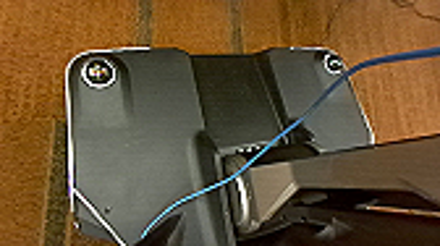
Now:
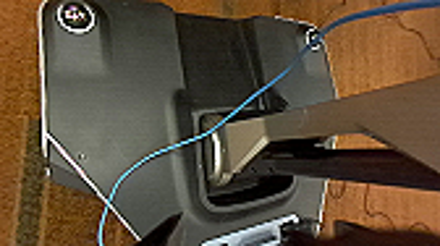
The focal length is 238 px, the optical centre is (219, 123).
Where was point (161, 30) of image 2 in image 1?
[178, 74]
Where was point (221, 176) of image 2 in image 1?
[249, 223]
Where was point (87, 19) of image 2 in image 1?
[109, 74]
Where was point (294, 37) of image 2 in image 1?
[312, 65]
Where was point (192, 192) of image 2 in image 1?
[221, 239]
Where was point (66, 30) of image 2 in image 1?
[91, 86]
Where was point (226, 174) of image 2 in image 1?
[255, 221]
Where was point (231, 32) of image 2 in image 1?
[247, 66]
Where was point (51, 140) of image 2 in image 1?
[77, 195]
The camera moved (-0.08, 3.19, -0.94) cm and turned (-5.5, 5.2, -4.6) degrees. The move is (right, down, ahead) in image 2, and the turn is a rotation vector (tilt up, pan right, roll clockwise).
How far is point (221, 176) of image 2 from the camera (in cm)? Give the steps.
In image 1: (249, 223)
Lens distortion: small
With the camera's turn undone = (249, 223) rotated by (5.5, -5.2, 4.6) degrees = (220, 198)
Shift in y = 198 - 176 = 22 px
Pixels from centre = 198 - 123 = 75 px
Depth = (focal length * move down - pixels from centre * move ahead) / shift = (238 * 3.19 - 75 * (-0.94)) / 22 = (759.22 - (-70.5)) / 22 = 829.72 / 22 = 37.7 cm
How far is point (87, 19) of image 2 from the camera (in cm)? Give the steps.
In image 1: (109, 74)
Lens distortion: small
With the camera's turn undone = (109, 74) rotated by (5.5, -5.2, 4.6) degrees = (84, 36)
Shift in y = 36 - 19 = 17 px
Pixels from centre = 36 - 123 = -87 px
Depth = (focal length * move down - pixels from centre * move ahead) / shift = (238 * 3.19 - (-87) * (-0.94)) / 17 = (759.22 - 81.78) / 17 = 677.44 / 17 = 39.8 cm
